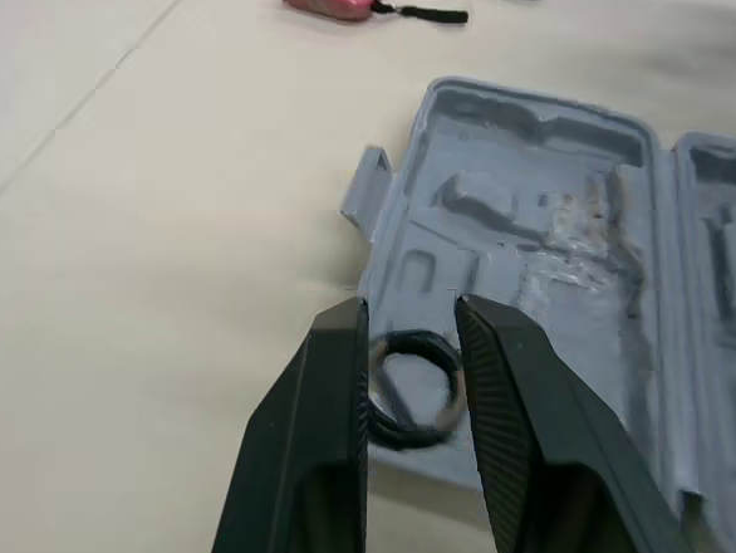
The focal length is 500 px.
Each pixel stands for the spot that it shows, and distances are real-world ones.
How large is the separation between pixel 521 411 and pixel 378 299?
133mm

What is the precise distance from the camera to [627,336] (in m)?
0.195

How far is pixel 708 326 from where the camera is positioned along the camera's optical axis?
19.5 centimetres

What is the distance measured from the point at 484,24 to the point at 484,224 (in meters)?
0.183

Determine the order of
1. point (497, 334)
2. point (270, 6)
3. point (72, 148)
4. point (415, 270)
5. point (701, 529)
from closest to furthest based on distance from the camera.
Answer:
point (497, 334) < point (701, 529) < point (415, 270) < point (72, 148) < point (270, 6)

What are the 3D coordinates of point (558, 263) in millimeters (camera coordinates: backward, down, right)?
(-216, -6, 84)

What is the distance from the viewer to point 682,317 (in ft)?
0.644

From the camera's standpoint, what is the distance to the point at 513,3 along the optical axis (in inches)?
13.44

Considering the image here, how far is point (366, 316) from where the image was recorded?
0.090m

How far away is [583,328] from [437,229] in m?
0.074

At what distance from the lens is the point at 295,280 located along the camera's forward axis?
0.222 metres

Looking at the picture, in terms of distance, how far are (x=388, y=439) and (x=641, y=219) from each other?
0.149 metres

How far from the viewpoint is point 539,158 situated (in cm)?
24.9

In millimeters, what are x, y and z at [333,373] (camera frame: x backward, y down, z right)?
(-70, 14, -5)

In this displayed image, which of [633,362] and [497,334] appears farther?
[633,362]

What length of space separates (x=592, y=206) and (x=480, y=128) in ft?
0.231

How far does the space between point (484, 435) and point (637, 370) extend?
135 mm

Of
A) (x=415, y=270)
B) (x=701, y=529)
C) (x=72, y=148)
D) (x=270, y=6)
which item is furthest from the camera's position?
(x=270, y=6)

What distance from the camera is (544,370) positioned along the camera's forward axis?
0.069 meters

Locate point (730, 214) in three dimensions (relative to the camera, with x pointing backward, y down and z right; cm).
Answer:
(-22.1, -2.9, 16.7)

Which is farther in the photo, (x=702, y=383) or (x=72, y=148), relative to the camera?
(x=72, y=148)

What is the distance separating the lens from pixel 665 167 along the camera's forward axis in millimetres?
233

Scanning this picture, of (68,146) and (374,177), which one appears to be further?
(68,146)
